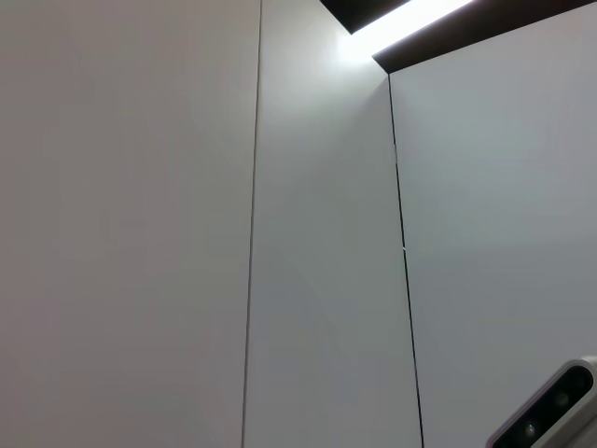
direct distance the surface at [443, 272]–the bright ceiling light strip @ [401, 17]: 132.9 centimeters
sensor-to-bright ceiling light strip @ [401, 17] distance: 203.9 centimeters
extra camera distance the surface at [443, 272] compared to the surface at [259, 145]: 29.5 centimeters
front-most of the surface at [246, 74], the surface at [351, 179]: the surface at [246, 74]
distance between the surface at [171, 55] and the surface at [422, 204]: 61.1 centimeters
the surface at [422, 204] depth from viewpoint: 106.5 centimeters
